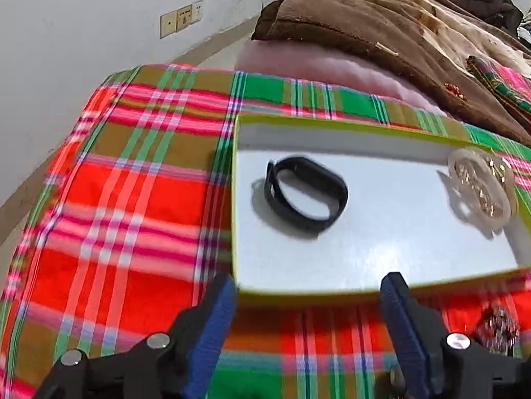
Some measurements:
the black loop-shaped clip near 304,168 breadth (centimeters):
7
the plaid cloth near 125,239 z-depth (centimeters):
19
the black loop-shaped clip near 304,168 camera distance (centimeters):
25
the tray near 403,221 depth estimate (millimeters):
255
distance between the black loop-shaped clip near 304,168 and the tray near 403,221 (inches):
4
